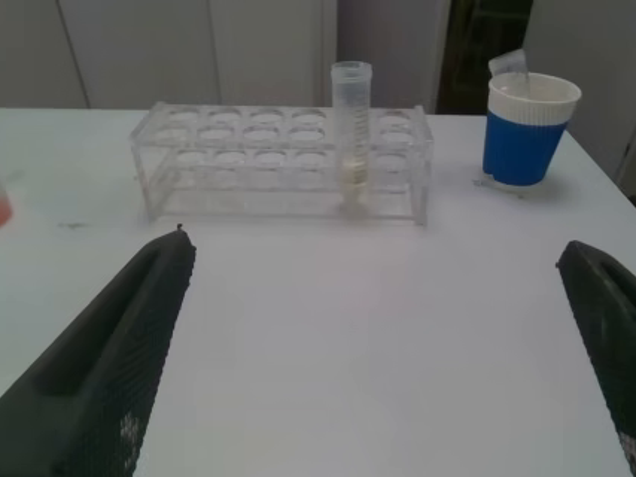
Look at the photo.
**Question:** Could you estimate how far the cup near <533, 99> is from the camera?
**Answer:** 17.1 in

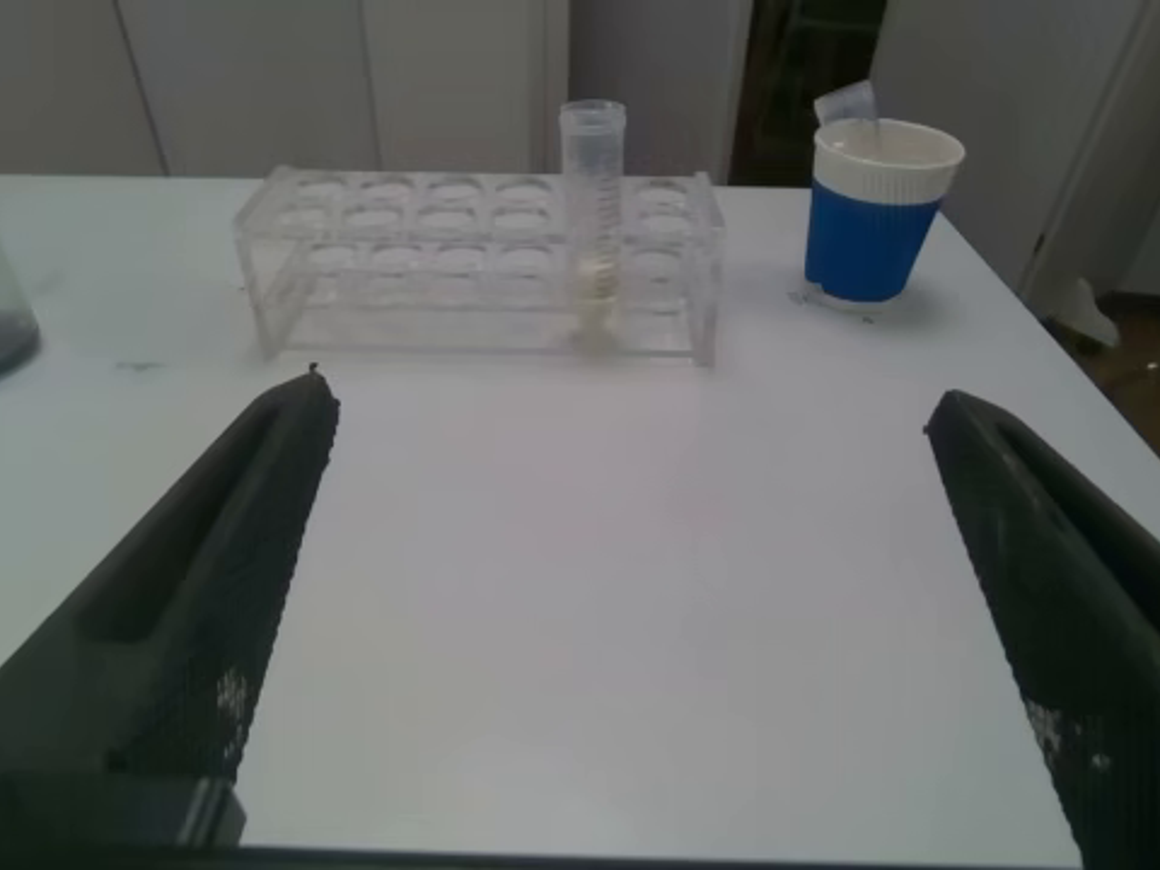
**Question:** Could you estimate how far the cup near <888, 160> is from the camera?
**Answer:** 17.1 in

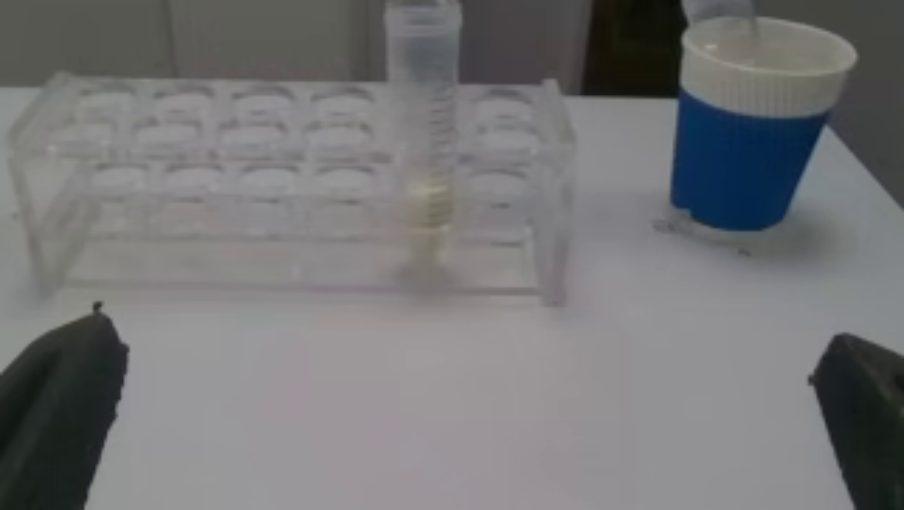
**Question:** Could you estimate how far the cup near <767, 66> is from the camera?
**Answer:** 17.0 in

